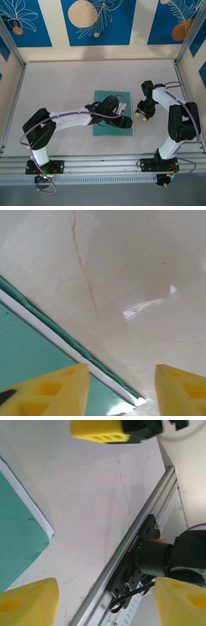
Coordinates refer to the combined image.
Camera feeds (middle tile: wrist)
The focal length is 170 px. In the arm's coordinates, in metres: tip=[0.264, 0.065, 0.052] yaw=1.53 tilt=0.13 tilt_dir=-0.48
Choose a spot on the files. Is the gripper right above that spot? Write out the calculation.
Files: at (46, 330)
Spot straight below the gripper: (125, 327)
Gap right in the image ≈ -0.060 m
Gap up in the image ≈ -0.005 m
Image right, in the arm's axes = (cos(yaw), sin(yaw)) = (cos(1.53), sin(1.53)) = (0.041, 0.999)
Image up, in the arm's axes = (-sin(yaw), cos(yaw)) = (-0.999, 0.041)
Move = gap right * image right + gap up * image up = -0.060 * (0.041, 0.999) + (-0.005) * (-0.999, 0.041) = (0.003, -0.060) m
New position = tip + move = (0.264, 0.065) + (0.003, -0.060) = (0.267, 0.005) m
Length of the move = sqrt(0.003^2 + (-0.060)^2) = 0.060 m
Lined up (within 0.02 m)? 0.060 >= 0.02, so no
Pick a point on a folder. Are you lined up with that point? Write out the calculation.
Folder: at (15, 354)
Spot straight below the gripper: (125, 327)
Gap right in the image ≈ -0.094 m
Gap up in the image ≈ -0.034 m
Image right, in the arm's axes = (cos(yaw), sin(yaw)) = (cos(1.53), sin(1.53)) = (0.041, 0.999)
Image up, in the arm's axes = (-sin(yaw), cos(yaw)) = (-0.999, 0.041)
Move = gap right * image right + gap up * image up = -0.094 * (0.041, 0.999) + (-0.034) * (-0.999, 0.041) = (0.030, -0.095) m
New position = tip + move = (0.264, 0.065) + (0.030, -0.095) = (0.294, -0.030) m
Length of the move = sqrt(0.030^2 + (-0.095)^2) = 0.100 m
Lined up (within 0.02 m)? 0.100 >= 0.02, so no
